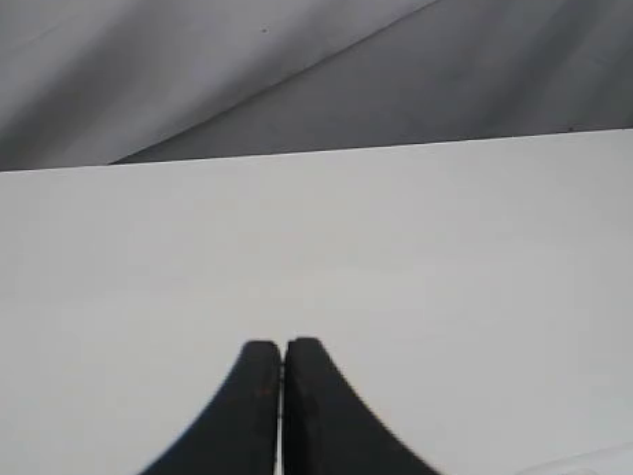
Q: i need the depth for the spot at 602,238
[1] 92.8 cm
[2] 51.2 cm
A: 2
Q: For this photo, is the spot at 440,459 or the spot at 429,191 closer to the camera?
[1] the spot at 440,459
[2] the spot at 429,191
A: 1
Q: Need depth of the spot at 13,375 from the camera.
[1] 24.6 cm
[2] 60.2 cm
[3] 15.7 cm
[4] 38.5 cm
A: 4
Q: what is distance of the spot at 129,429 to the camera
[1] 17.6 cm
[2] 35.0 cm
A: 2
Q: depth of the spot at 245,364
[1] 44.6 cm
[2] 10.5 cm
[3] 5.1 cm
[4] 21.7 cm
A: 2
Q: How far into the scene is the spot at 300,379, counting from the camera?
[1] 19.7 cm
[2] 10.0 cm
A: 2
